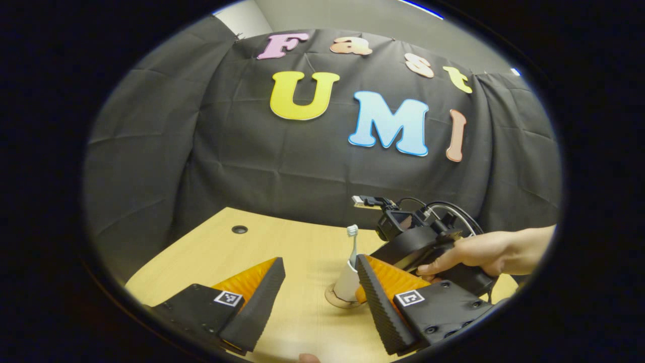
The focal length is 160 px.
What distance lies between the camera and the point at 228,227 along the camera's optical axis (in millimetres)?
535

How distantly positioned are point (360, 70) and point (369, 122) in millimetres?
389

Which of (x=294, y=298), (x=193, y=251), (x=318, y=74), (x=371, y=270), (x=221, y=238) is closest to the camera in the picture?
(x=371, y=270)

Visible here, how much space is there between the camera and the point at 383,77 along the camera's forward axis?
2.224 feet

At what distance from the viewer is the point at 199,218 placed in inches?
34.18

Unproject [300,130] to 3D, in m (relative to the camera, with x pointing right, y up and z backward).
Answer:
(-0.116, 0.319, -0.755)

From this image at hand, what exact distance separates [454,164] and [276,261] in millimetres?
1073

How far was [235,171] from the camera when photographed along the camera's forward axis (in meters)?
0.80

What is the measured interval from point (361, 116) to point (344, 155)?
0.25 meters

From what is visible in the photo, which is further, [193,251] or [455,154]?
[455,154]

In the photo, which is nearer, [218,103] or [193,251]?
[193,251]

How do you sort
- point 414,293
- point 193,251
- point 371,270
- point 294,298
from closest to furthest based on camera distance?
point 414,293 < point 371,270 < point 294,298 < point 193,251

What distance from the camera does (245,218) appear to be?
2.096 feet

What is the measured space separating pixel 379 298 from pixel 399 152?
2.704ft

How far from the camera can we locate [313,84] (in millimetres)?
715

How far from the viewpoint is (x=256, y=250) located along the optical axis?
44.1 cm

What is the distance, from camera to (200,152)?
0.79 metres

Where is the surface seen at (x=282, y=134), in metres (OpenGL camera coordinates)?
(-0.207, 0.303, -0.758)

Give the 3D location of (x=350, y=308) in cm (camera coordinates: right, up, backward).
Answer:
(6.1, -31.1, -26.2)

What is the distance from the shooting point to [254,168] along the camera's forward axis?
0.79 meters

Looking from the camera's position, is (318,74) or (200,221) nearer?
(318,74)

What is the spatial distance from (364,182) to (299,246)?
1.540 ft

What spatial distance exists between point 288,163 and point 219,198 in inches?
20.21
